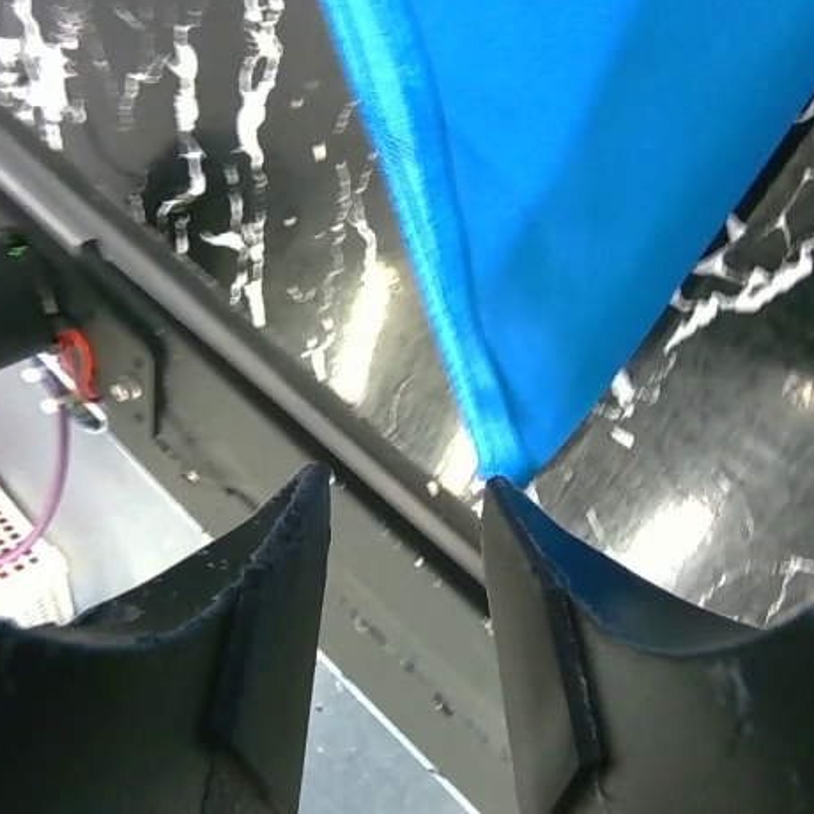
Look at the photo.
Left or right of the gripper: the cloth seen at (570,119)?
Right.
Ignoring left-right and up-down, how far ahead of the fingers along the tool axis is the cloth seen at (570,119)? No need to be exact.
6 centimetres.
